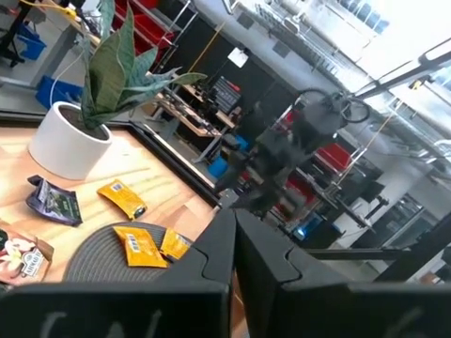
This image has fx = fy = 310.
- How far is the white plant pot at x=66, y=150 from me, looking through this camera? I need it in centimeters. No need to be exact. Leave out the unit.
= 41
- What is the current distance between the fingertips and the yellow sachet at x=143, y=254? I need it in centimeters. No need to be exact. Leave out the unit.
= 32
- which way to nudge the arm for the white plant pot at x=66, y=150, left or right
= left
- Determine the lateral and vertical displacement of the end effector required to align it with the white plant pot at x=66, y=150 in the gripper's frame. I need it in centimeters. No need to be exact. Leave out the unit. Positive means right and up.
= (-20, -6)
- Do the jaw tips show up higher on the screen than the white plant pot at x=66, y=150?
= no
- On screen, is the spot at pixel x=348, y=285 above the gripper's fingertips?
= no
